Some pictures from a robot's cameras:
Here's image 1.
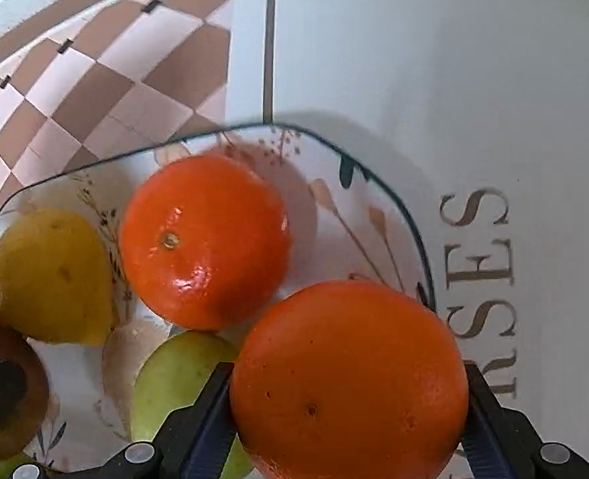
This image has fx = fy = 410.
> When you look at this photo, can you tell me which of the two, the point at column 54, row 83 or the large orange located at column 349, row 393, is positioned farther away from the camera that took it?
point at column 54, row 83
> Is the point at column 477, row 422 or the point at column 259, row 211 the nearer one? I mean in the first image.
point at column 477, row 422
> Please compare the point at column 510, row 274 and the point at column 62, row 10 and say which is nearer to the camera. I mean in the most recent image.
point at column 510, row 274
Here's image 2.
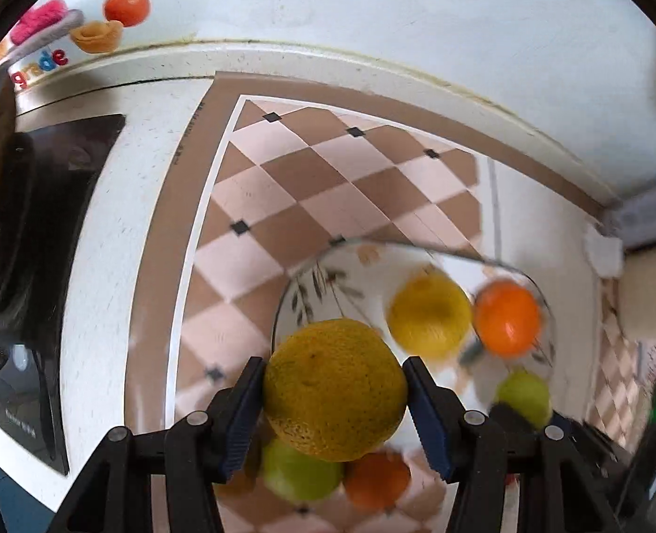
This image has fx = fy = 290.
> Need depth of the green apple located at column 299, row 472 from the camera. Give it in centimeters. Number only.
16.1
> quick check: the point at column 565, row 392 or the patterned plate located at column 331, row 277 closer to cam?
patterned plate located at column 331, row 277
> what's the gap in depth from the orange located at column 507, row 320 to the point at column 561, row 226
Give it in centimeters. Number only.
11.2
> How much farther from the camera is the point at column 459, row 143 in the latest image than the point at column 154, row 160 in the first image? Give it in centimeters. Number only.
12.5
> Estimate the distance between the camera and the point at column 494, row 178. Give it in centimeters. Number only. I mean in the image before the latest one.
15.6
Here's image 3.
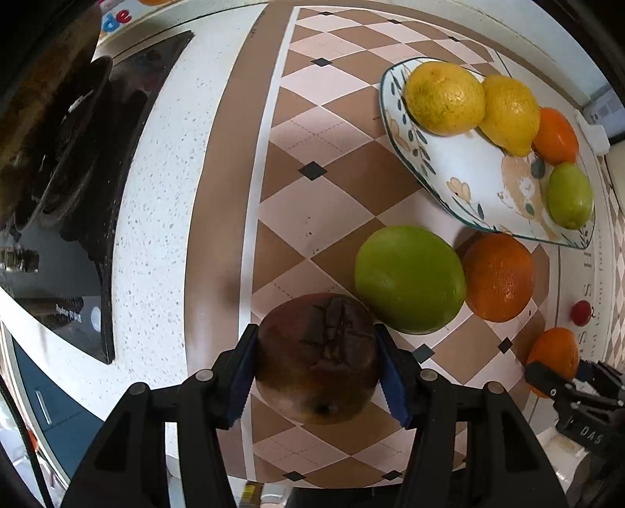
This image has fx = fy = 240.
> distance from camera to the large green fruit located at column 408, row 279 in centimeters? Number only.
10.1
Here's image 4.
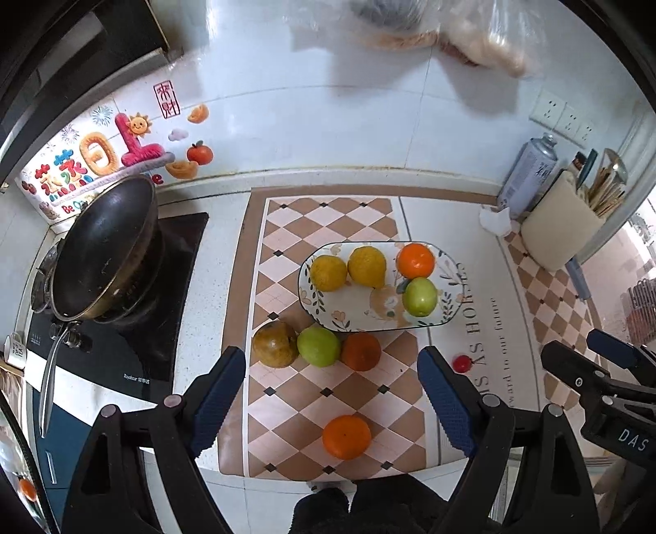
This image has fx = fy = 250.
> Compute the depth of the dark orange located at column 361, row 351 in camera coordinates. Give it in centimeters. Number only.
31.9
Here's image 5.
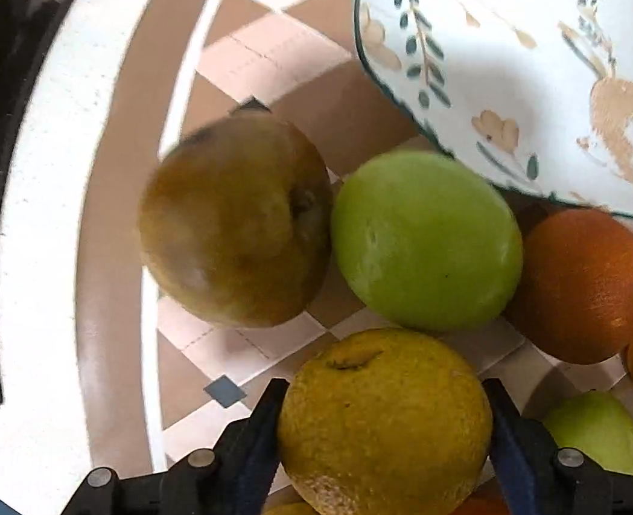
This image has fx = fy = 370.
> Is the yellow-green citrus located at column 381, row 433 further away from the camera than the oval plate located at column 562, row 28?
Nope.
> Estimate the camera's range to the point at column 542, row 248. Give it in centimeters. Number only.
10.0
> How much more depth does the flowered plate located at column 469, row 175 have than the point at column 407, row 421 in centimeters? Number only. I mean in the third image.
8.3
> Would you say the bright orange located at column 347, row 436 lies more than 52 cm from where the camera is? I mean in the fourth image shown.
Nope.
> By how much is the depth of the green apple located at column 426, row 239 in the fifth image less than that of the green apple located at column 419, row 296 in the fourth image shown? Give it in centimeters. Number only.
25.3
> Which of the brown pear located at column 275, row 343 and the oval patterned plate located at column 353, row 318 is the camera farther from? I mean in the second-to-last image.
oval patterned plate
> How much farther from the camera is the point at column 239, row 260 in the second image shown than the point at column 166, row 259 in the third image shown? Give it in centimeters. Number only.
7.9
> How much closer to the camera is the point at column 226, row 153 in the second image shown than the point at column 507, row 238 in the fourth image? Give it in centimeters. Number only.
23.2
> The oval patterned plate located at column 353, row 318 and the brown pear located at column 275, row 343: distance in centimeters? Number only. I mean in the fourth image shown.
12.9
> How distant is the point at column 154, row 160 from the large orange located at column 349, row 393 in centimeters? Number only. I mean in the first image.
13.8
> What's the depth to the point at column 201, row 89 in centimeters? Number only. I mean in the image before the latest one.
30.8
